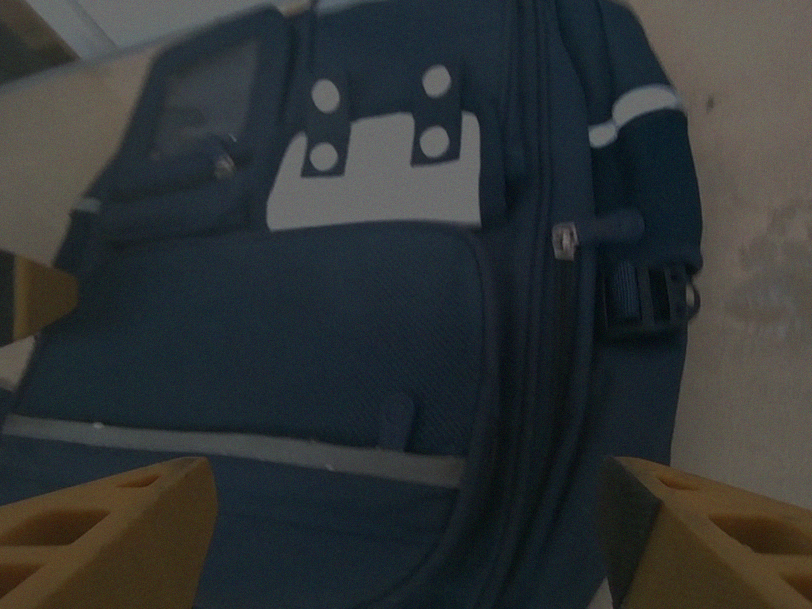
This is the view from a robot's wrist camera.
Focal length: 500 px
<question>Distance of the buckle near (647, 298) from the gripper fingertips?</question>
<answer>0.152 m</answer>
